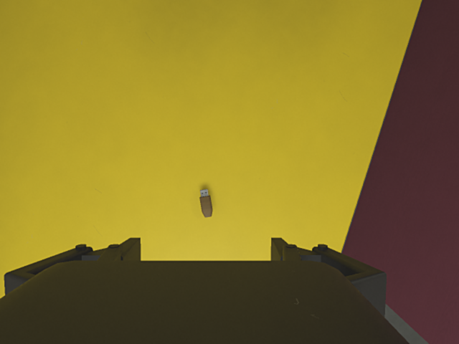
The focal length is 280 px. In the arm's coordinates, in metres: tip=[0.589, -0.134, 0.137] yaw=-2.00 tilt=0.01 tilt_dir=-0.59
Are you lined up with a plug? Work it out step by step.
Plug: pixel (206, 203)
Where the gripper would land: (214, 208)
Gap right in the image ≈ -0.008 m
Gap up in the image ≈ 0.006 m
Image right, in the arm's axes = (cos(yaw), sin(yaw)) = (cos(-2.00), sin(-2.00)) = (-0.416, -0.909)
Image up, in the arm's axes = (-sin(yaw), cos(yaw)) = (0.909, -0.416)
Move = gap right * image right + gap up * image up = -0.008 * (-0.416, -0.909) + 0.006 * (0.909, -0.416) = (0.009, 0.005) m
Goal = tip + move = (0.589, -0.134) + (0.009, 0.005) = (0.598, -0.129) m
Distance to move = sqrt(0.009^2 + 0.005^2) = 0.010 m
Lined up (within 0.02 m)? 0.010 < 0.02, so yes
